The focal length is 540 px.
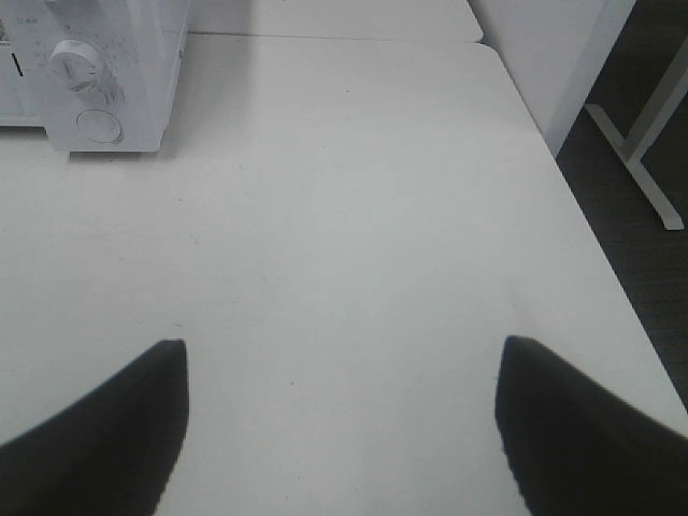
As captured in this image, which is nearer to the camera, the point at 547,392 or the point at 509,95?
the point at 547,392

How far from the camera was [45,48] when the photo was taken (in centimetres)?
41.9

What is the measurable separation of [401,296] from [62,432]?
1.229ft

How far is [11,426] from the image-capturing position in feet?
1.150

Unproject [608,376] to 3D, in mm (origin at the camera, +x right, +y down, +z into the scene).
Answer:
(201, 106, 410)

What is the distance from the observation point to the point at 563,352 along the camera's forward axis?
0.421 metres

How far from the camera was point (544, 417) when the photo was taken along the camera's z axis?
0.323 ft

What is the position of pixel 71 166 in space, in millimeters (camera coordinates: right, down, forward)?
(-256, -66, 510)

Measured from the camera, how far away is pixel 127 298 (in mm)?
420

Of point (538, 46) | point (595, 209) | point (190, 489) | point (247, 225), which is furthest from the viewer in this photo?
point (595, 209)

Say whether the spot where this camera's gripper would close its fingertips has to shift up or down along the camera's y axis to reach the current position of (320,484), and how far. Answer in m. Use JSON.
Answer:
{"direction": "down", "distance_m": 0.125}

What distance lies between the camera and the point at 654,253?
4.842 ft

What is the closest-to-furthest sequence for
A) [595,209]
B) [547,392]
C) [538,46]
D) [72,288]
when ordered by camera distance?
1. [547,392]
2. [72,288]
3. [538,46]
4. [595,209]

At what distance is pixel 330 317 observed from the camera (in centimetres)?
42.3

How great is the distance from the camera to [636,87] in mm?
1998

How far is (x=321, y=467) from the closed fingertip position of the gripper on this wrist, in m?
0.257

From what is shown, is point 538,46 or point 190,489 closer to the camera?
point 190,489

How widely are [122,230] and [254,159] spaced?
0.474 ft

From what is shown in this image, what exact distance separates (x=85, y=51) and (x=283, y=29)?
0.343m

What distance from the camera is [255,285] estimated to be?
0.437 metres

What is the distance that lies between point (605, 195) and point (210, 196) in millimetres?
1443

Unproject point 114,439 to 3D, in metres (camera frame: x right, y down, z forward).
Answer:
(-0.035, 0.031, 0.083)

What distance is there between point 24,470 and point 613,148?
75.80 inches

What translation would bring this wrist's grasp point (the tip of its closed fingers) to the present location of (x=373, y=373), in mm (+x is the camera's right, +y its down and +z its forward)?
(22, 69, 274)

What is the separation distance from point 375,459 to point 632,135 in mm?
1622

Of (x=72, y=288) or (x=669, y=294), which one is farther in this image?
(x=669, y=294)

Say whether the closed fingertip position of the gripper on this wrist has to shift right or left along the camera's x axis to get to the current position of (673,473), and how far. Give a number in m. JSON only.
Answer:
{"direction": "right", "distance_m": 0.042}
